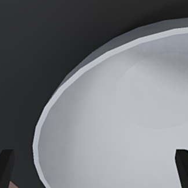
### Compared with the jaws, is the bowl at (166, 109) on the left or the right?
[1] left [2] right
2

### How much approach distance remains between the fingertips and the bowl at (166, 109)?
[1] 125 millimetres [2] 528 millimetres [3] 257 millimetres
1

